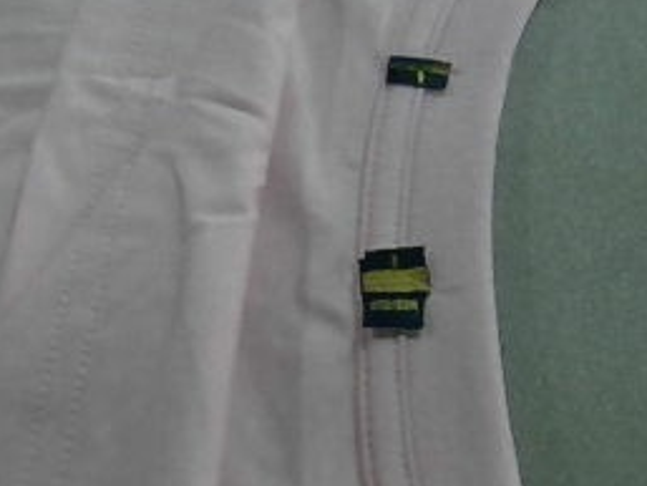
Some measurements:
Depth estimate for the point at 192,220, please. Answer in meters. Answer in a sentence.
It's roughly 0.212 m from the lens.
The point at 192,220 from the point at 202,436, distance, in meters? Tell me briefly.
Approximately 0.043 m.
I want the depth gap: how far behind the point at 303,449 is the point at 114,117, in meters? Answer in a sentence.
The point at 114,117 is 0.030 m farther back.
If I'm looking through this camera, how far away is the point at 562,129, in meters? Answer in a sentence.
Its depth is about 0.236 m.
